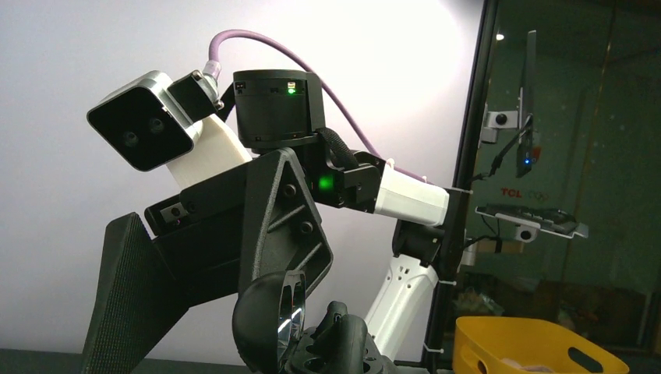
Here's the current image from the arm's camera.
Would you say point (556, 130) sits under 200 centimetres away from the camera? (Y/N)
N
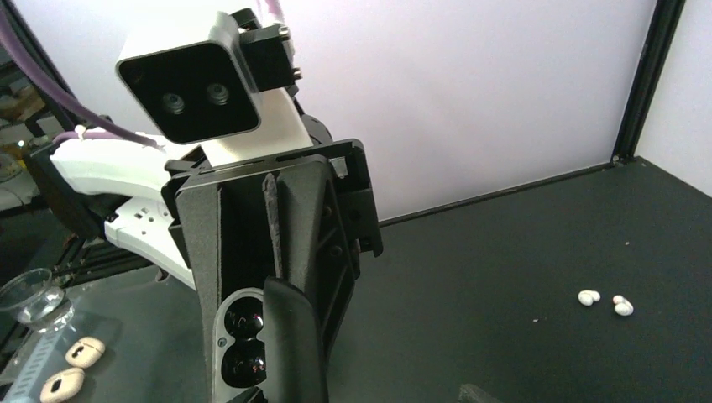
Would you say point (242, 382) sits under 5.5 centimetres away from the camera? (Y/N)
N
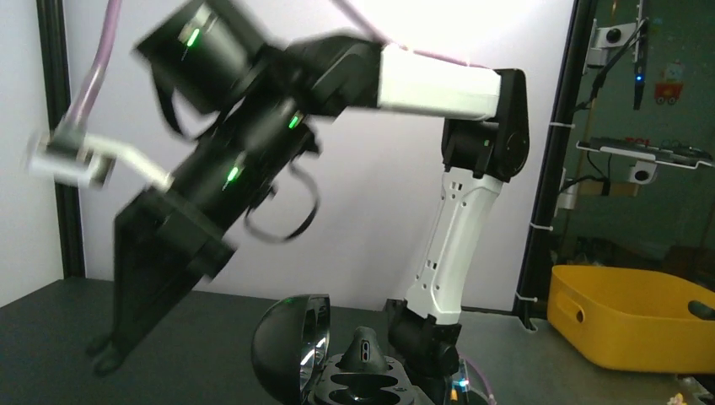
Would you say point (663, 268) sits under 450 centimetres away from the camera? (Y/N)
Y
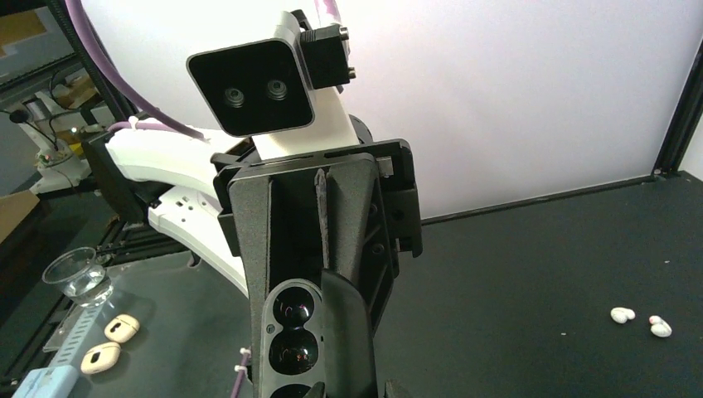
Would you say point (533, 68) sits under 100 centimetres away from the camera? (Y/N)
Y
